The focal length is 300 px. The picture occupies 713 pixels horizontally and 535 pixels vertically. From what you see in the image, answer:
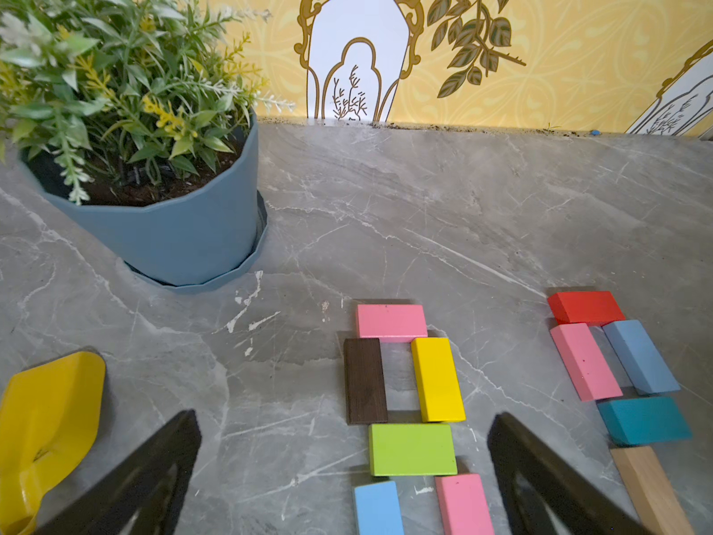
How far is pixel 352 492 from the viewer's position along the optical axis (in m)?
0.21

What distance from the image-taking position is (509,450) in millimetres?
89

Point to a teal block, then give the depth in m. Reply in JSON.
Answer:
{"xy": [642, 419], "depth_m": 0.261}

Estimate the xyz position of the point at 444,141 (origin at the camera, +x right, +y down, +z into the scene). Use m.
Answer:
(0.124, -0.170, 0.431)

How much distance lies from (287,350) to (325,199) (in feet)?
0.55

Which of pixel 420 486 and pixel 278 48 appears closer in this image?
pixel 420 486

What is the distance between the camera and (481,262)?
330 millimetres

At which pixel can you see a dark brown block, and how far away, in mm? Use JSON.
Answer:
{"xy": [365, 380], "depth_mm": 237}

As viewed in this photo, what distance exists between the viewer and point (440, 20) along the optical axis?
0.36 metres

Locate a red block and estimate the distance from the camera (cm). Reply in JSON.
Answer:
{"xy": [583, 307], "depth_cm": 30.6}

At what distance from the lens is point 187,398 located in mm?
222

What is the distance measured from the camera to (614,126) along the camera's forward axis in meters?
0.54

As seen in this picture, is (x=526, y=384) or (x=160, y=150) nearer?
(x=160, y=150)

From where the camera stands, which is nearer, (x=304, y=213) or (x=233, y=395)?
(x=233, y=395)

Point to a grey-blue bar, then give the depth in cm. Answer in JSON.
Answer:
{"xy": [641, 356], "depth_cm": 28.7}

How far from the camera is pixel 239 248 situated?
0.803ft

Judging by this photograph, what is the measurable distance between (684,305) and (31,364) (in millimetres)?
615

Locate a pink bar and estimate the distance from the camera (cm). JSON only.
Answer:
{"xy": [585, 360], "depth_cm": 28.1}

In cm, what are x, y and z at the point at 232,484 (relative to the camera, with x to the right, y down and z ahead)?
(-8.5, 13.8, 20.3)

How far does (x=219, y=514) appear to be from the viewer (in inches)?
7.65

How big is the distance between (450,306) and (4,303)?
0.39 m

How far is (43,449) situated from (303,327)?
17.6 centimetres
